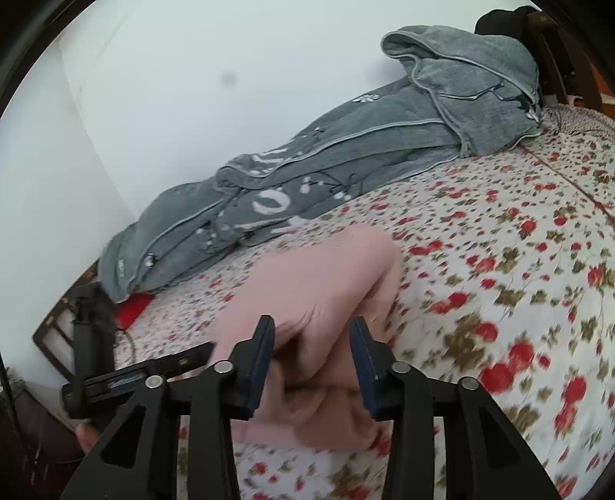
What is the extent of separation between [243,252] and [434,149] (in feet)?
1.84

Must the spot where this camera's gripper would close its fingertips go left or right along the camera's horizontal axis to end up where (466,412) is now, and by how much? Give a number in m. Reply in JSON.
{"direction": "right", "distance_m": 0.047}

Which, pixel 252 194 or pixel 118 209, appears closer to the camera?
pixel 252 194

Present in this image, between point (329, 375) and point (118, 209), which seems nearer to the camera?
point (329, 375)

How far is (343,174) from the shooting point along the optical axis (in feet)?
1.63

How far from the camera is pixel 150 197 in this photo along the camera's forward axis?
1042 millimetres

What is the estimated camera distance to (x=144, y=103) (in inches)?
29.08

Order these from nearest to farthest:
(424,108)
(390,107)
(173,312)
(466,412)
(466,412) < (424,108) < (390,107) < (173,312)

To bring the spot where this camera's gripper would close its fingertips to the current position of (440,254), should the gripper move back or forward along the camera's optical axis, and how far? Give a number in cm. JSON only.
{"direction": "forward", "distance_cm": 9.2}

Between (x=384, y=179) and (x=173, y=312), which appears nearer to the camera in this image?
(x=384, y=179)

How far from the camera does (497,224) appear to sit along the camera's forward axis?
0.675 ft

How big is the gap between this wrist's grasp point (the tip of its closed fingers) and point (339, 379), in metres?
0.05

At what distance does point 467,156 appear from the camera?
390mm

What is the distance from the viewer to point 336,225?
46.6 cm

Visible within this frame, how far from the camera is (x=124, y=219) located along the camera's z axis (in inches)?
43.15

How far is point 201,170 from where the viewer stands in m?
0.92

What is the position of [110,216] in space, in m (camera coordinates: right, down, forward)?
(-1.187, -0.269, 1.003)

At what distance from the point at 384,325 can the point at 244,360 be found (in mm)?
138

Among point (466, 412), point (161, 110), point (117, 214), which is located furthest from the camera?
point (117, 214)

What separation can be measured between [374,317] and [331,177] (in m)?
0.40

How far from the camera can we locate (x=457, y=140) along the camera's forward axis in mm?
384

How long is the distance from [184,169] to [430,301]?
1.11m

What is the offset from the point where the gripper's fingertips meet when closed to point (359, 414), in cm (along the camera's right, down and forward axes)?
(3.0, 6.5, 0.3)

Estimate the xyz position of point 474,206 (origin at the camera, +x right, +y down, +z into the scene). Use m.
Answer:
(0.220, -0.075, 0.262)

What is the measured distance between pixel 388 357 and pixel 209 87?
3.469 feet

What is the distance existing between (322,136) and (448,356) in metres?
0.55

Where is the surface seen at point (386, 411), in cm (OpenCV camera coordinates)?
(2.4, 4.9, 6.4)
